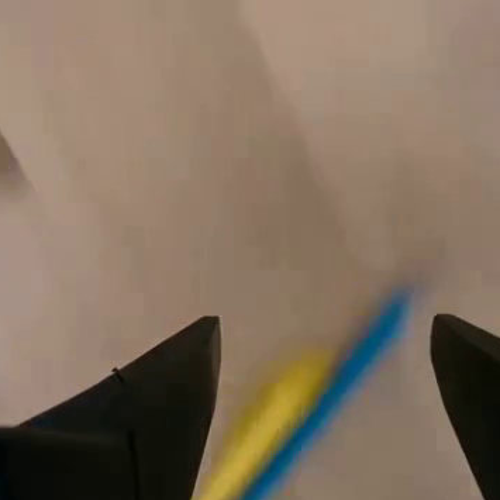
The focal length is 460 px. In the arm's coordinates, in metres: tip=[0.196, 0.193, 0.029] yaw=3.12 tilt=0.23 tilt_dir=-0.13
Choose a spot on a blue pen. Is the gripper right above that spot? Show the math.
Blue pen: pixel (386, 326)
Spot straight below the gripper: (341, 277)
Error right in the picture ~ 0.014 m
Error up in the picture ~ -0.015 m
Picture right, in the arm's axes = (cos(yaw), sin(yaw)) = (cos(3.12), sin(3.12)) = (-1.000, 0.022)
Picture up, in the arm's axes = (-sin(yaw), cos(yaw)) = (-0.022, -1.000)
Move = error right * picture right + error up * picture up = 0.014 * (-1.000, 0.022) + (-0.015) * (-0.022, -1.000) = (-0.014, 0.015) m
Goal = tip + move = (0.196, 0.193) + (-0.014, 0.015) = (0.182, 0.208) m
Distance to move = sqrt((-0.014)**2 + 0.015**2) = 0.021 m
Lined up (within 0.02 m)? 0.021 >= 0.02, so no
